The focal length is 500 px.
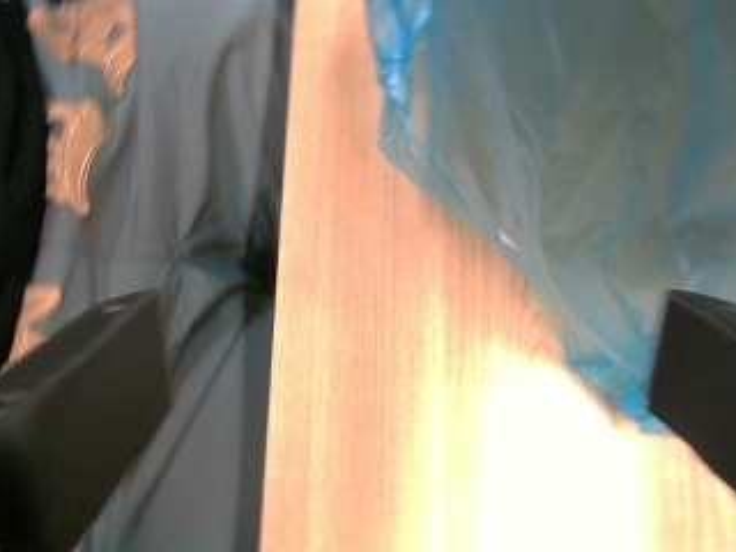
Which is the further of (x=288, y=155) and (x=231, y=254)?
(x=231, y=254)

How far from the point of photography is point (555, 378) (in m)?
0.234

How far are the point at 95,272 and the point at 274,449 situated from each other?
0.177 m

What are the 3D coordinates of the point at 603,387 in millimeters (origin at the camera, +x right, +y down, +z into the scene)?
(110, 52, 232)

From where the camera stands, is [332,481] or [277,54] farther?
[277,54]

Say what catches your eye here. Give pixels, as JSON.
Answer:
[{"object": "blue bag", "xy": [629, 148]}]

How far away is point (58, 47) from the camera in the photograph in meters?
0.337

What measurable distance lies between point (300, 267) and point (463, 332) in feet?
0.281

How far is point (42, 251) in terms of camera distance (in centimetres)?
30.4

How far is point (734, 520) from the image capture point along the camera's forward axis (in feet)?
0.715

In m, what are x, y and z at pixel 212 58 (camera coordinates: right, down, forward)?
(-0.112, -0.157, 0.359)

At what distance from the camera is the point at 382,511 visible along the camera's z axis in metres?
0.223

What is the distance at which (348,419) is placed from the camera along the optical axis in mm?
233

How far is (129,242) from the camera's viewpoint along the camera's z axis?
1.083 feet

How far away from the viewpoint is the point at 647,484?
222 mm

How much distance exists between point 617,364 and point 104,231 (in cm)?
30.9

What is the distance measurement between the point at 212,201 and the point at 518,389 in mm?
250
